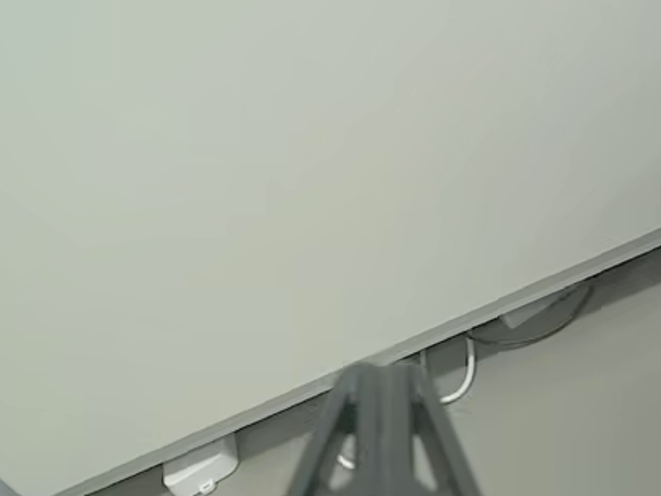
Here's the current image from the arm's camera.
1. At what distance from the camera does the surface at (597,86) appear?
About 0.703 m
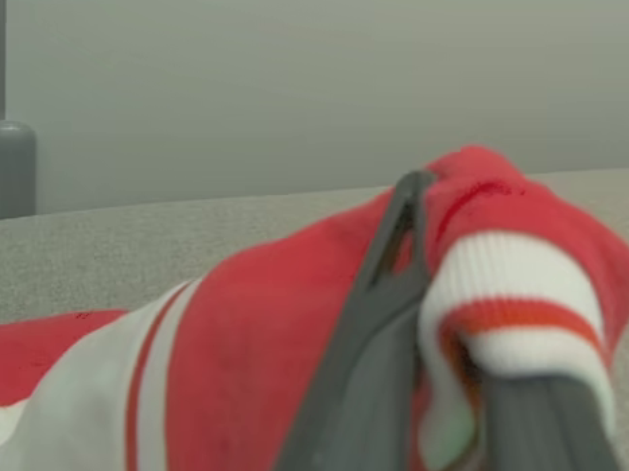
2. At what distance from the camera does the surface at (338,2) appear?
About 0.596 m
